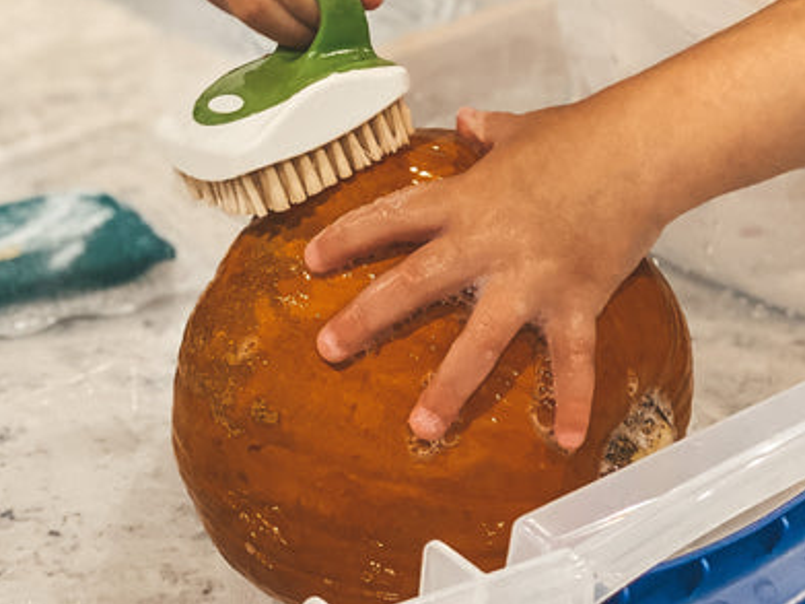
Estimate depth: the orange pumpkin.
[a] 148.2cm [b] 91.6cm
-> b
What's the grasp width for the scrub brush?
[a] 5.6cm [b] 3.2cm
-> a
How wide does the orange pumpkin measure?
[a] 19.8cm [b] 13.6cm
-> a
